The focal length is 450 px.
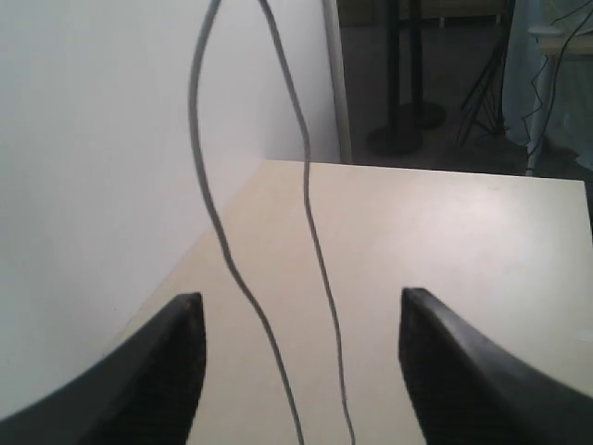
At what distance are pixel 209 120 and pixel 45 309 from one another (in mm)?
470

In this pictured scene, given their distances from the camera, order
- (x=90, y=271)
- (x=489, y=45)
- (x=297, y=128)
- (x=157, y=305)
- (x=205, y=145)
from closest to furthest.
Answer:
1. (x=90, y=271)
2. (x=157, y=305)
3. (x=205, y=145)
4. (x=297, y=128)
5. (x=489, y=45)

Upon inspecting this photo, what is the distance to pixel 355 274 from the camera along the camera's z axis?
78.7cm

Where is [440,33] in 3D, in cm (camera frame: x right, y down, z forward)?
(129.4, -149.3, 408.8)

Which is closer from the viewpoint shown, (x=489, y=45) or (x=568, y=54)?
(x=568, y=54)

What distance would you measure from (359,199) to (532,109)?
1.237 m

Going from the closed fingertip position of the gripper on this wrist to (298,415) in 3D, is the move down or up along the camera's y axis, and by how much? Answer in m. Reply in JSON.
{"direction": "down", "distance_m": 0.246}

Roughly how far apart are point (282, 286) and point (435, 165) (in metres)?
1.782

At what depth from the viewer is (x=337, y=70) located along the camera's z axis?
5.261 feet

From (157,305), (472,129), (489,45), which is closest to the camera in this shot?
(157,305)

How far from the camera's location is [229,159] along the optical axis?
1019 mm

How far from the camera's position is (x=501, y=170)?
2.216 meters

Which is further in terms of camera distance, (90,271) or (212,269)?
(212,269)

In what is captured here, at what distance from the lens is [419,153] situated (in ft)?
8.250

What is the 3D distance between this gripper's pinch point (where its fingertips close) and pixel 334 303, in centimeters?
64.0

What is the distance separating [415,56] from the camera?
2.659m

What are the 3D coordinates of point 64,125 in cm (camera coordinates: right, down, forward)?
(-31.2, -10.3, 62.3)

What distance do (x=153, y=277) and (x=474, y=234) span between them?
0.583m

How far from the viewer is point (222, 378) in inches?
26.06

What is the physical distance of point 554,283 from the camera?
0.706 metres

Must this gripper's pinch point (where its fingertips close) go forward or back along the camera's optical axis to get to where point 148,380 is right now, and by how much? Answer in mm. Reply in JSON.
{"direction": "back", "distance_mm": 38}

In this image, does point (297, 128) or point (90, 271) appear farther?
point (297, 128)

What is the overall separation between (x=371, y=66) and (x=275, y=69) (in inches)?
107.54

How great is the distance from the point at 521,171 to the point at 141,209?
1951mm

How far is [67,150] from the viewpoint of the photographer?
24.88 inches

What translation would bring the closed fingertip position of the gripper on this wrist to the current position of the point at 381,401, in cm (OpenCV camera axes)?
(11.0, 22.6, 47.4)

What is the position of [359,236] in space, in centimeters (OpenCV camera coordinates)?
(12.2, 6.7, 86.8)
